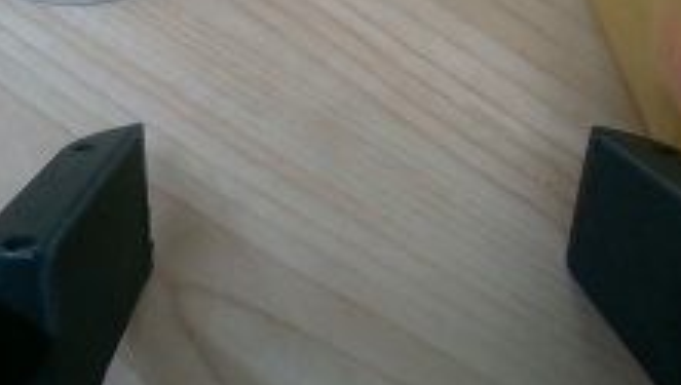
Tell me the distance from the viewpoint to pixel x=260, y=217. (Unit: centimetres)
10.9 cm
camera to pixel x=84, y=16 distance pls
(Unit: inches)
4.9 in
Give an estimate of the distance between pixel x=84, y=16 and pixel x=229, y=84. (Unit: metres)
0.033 m
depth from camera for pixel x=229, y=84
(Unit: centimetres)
11.9 cm
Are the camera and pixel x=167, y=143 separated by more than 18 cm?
No
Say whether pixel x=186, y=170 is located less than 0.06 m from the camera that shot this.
No
